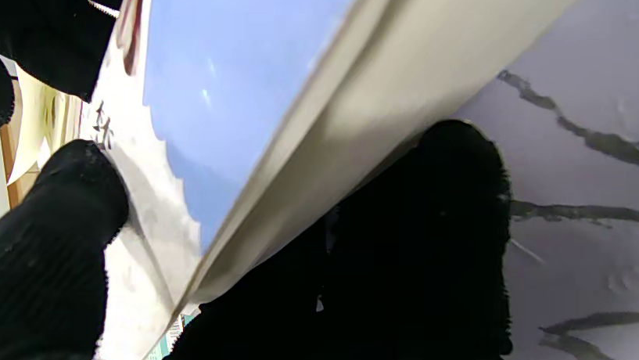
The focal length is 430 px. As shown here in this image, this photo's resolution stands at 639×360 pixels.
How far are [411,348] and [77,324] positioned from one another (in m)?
0.05

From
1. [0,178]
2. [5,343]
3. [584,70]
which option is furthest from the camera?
[0,178]

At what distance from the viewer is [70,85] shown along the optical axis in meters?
0.19

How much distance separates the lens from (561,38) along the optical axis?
0.09 m

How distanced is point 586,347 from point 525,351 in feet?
0.04

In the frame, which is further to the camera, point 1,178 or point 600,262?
point 1,178

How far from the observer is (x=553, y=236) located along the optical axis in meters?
0.10

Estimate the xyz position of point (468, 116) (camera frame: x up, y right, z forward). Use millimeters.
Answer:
(15, 35, 108)

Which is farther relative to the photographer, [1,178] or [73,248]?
[1,178]

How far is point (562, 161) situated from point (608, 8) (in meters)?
0.03

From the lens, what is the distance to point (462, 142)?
8.1 cm

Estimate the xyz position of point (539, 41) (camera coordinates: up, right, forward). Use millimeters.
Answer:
(29, 45, 96)

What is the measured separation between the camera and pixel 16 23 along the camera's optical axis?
166 mm

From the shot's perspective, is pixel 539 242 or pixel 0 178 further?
pixel 0 178

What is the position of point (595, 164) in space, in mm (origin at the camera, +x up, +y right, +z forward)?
(3, 53, 91)

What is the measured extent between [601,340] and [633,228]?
0.02m

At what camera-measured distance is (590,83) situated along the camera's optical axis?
90mm

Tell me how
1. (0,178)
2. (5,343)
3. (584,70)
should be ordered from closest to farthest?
(5,343) → (584,70) → (0,178)

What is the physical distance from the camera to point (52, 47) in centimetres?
17.5

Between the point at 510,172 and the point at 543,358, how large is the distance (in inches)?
1.60

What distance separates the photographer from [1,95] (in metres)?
0.15

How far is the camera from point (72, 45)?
178 mm
